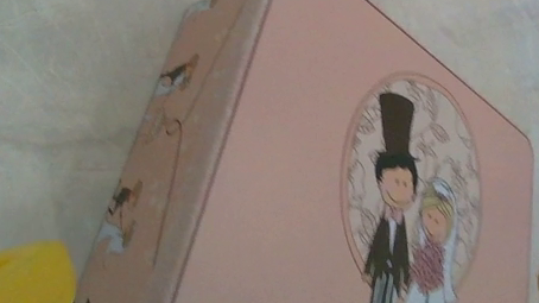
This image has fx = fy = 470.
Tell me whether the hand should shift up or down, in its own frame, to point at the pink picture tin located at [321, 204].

down

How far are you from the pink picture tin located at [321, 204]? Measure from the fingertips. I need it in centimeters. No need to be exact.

10 cm

